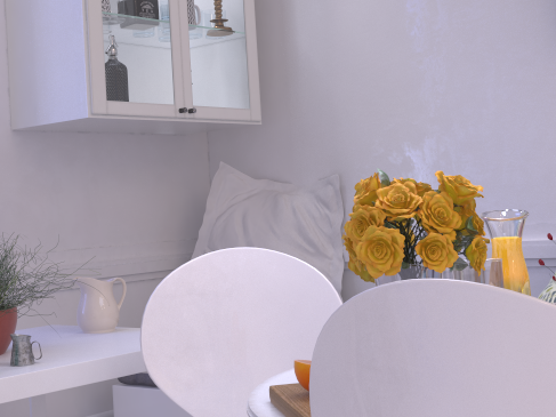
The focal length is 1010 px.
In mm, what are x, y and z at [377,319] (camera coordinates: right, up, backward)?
(103, -114, -1060)

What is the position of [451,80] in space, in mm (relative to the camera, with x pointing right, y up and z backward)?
(575, 424, -3338)

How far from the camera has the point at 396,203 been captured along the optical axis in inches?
62.0

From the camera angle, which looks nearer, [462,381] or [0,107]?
[462,381]

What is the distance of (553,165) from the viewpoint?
3130 mm

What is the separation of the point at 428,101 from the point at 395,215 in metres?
1.89

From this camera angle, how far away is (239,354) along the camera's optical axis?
7.27 ft

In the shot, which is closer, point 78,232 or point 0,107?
point 0,107

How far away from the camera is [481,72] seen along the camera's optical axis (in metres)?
3.27

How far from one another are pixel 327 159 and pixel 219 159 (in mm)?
525

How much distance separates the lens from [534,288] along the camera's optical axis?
10.5ft

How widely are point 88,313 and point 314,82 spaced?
1.37 meters

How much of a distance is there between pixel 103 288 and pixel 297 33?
141cm

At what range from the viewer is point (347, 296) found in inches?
143

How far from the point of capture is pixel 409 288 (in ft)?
3.36

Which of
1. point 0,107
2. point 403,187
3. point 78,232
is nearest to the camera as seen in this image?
point 403,187

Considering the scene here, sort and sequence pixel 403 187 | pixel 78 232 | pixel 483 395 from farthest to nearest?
pixel 78 232 > pixel 403 187 > pixel 483 395

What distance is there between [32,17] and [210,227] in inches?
40.0

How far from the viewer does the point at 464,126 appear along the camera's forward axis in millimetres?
3316

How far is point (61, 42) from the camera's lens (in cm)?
313

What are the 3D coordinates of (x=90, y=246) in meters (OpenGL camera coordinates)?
(-0.65, -0.13, -3.55)

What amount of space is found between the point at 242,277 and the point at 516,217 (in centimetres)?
69

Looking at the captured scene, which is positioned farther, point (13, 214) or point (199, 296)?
point (13, 214)
